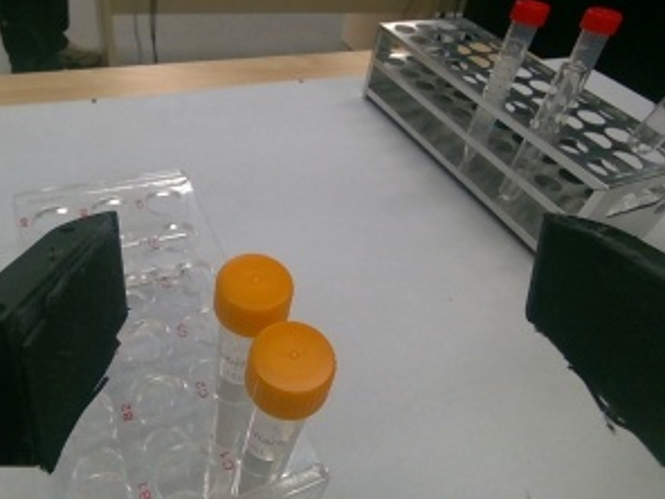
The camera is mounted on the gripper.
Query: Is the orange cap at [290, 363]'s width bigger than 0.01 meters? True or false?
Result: true
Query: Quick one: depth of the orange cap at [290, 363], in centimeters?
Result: 11.3 centimeters
